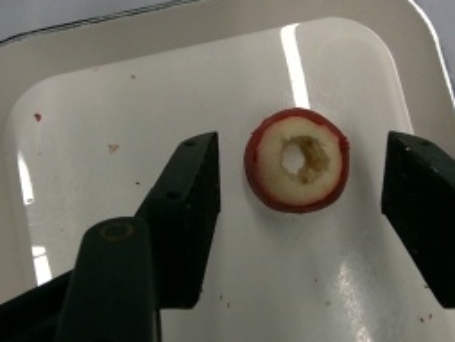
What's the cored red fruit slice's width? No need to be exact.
1 inch.

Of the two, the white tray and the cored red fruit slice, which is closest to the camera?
The cored red fruit slice.

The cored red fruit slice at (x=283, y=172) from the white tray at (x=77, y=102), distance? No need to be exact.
3 inches.

